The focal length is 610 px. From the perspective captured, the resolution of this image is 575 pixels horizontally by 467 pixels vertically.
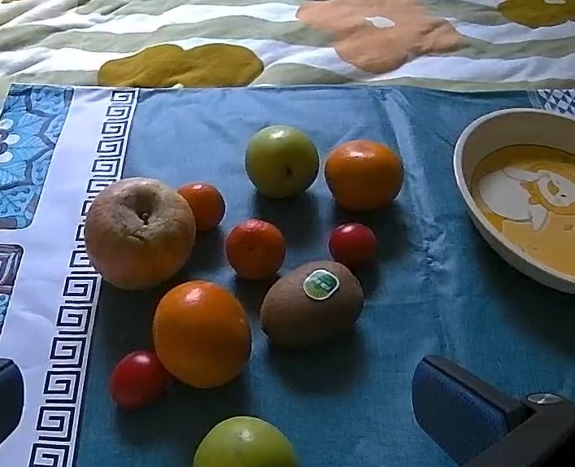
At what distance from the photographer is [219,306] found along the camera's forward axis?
1.083ft

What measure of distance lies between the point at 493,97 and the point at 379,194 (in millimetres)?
229

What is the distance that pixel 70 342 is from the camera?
36.1cm

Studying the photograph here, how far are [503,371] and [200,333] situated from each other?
193mm

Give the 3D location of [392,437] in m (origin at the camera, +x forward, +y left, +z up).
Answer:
(0.333, -0.062, -0.116)

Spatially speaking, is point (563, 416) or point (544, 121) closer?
point (563, 416)

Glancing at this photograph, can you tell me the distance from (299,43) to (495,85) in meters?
0.33

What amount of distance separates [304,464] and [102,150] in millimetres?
307

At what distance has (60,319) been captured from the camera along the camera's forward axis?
37.2 centimetres

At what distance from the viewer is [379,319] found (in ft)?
1.27

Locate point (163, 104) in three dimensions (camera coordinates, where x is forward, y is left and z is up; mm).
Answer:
(536, 112, 117)

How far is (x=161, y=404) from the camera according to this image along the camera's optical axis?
33.8 centimetres

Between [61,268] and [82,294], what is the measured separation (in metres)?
0.03

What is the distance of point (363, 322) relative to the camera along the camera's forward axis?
38.7 centimetres

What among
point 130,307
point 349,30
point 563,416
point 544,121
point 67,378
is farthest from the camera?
point 349,30

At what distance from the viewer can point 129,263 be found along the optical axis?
35.5 cm

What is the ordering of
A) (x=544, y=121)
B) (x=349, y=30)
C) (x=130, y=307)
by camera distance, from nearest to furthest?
(x=130, y=307), (x=544, y=121), (x=349, y=30)

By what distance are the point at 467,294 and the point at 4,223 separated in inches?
13.45

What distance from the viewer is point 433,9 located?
1082mm

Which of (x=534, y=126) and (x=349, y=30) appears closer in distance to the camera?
(x=534, y=126)

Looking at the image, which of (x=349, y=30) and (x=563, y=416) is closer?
(x=563, y=416)

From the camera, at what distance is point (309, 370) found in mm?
361

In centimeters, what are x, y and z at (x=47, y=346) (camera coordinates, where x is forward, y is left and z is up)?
(35.8, 15.0, -7.2)
